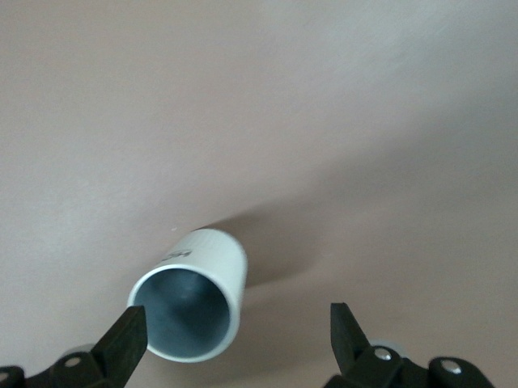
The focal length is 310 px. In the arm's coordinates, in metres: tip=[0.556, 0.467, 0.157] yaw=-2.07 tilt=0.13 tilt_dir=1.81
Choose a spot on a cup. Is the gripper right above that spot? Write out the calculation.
Cup: pixel (189, 295)
Where the gripper would land: (263, 223)
Error right in the image ~ -0.062 m
Error up in the image ~ -0.053 m
Image right, in the arm's axes = (cos(yaw), sin(yaw)) = (cos(-2.07), sin(-2.07)) = (-0.479, -0.878)
Image up, in the arm's axes = (-sin(yaw), cos(yaw)) = (0.878, -0.479)
Move = error right * image right + error up * image up = -0.062 * (-0.479, -0.878) + (-0.053) * (0.878, -0.479) = (-0.017, 0.080) m
New position = tip + move = (0.556, 0.467) + (-0.017, 0.080) = (0.539, 0.547) m
Distance to move = sqrt((-0.017)**2 + 0.080**2) = 0.082 m
Lined up (within 0.02 m)? 0.082 >= 0.02, so no
